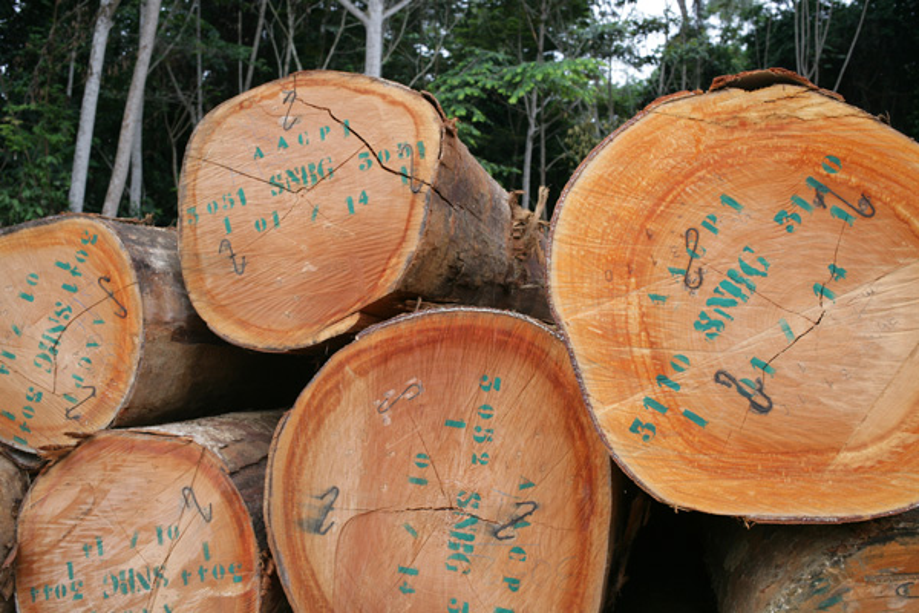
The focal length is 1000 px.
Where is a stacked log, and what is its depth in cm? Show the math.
Pixel: (342, 213)
Endpoints: (179, 198), (538, 235)
Span in the image = √((538 − 179)² + (235 − 198)²) = 361 px
Actual span ≈ 120.0 cm
Depth = focal length × actual span ÷ span in the image = 1000 × 120.0 ÷ 361 = 332.4 cm
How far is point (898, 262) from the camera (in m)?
2.577
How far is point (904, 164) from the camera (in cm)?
257.4
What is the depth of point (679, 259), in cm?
269.2
